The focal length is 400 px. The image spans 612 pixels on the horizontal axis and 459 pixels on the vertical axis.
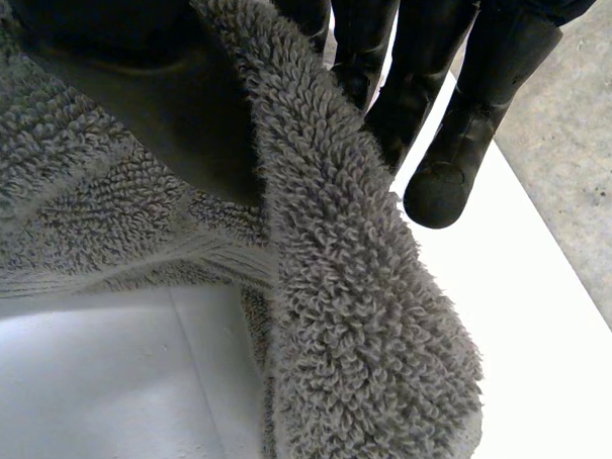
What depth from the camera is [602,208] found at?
509mm

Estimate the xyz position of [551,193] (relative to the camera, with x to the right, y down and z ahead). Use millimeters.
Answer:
(342, -50, 549)

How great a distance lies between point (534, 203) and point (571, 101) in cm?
14.2

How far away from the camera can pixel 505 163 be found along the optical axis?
0.562 m

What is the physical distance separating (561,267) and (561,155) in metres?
0.152

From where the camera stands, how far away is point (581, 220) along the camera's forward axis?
1.732ft

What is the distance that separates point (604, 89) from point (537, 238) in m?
0.202

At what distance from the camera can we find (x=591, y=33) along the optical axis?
1.621 ft

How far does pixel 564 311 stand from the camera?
1.546ft

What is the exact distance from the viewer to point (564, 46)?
51.5 centimetres

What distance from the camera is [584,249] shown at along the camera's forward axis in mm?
529

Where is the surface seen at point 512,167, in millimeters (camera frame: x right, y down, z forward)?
(304, -92, 582)

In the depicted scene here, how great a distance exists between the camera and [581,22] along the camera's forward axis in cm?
50.0

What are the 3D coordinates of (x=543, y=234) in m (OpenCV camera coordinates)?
(0.319, 0.006, 0.529)

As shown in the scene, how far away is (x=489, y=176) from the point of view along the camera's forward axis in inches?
20.43
